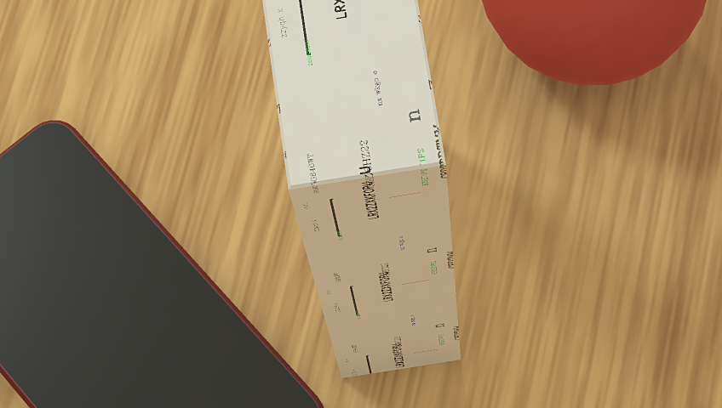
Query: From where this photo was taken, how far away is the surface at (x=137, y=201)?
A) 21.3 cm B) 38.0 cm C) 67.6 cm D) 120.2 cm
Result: C
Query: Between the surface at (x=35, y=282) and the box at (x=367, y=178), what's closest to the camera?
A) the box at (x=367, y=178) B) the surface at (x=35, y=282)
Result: A
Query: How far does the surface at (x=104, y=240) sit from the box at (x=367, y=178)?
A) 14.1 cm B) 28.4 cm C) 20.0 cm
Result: C
